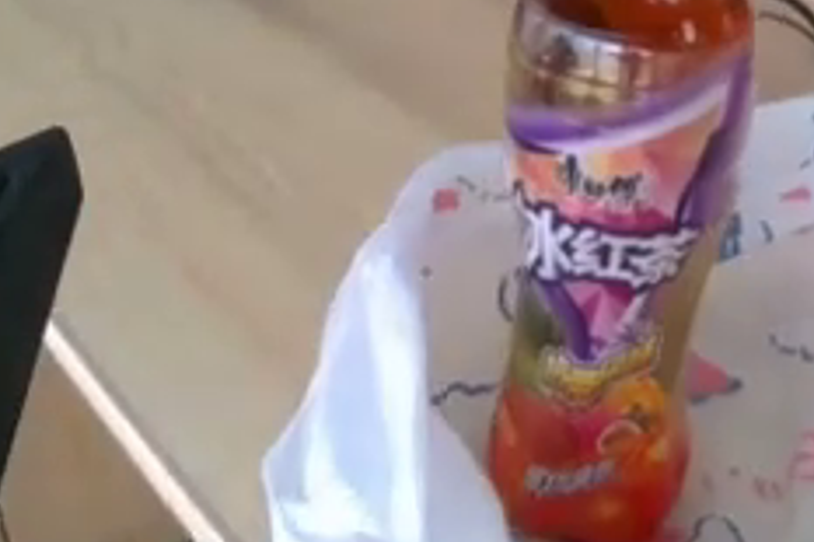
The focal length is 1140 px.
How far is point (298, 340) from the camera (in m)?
0.409
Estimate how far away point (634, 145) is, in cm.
21.0
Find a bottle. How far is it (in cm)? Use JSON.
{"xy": [630, 29], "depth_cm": 20.6}
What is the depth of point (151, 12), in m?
0.631
